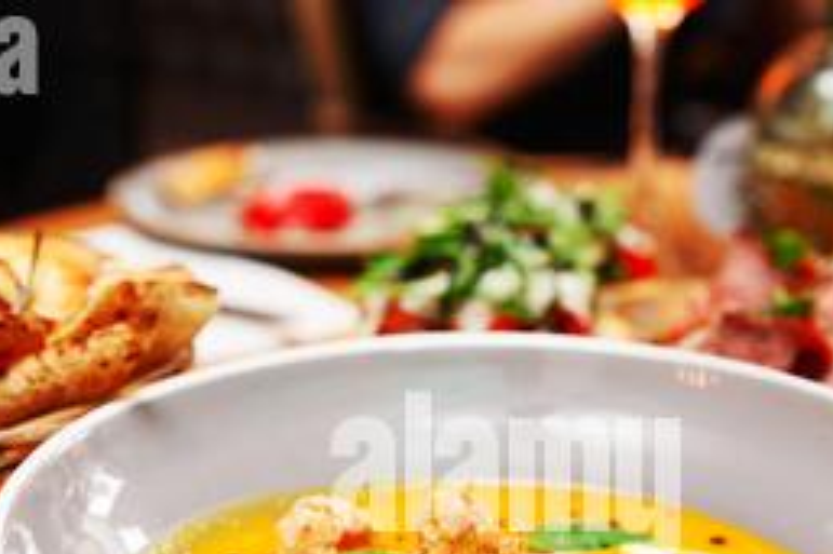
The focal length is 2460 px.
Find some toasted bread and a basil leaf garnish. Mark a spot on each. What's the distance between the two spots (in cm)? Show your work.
Toasted bread: pixel (82, 357), depth: about 55.8 cm
Basil leaf garnish: pixel (581, 539), depth: about 57.2 cm
Offset across the image: about 12.1 cm
Depth offset = 57.2 - 55.8 = 1.4 cm
Total distance = sqrt(offset across the image^2 + depth offset^2) = sqrt(12.1^2 + 1.4^2) = 12.2 cm
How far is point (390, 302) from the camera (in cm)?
73.4
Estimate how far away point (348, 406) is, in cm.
59.6
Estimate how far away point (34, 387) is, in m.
0.557
